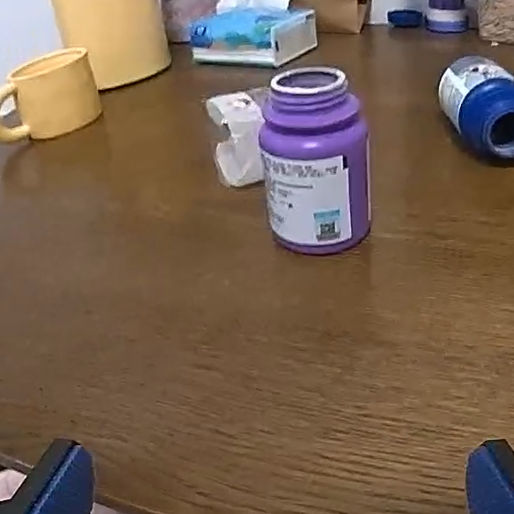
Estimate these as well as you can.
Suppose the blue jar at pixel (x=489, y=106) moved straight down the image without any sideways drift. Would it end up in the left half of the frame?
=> no
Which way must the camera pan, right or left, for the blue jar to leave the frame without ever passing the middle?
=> left
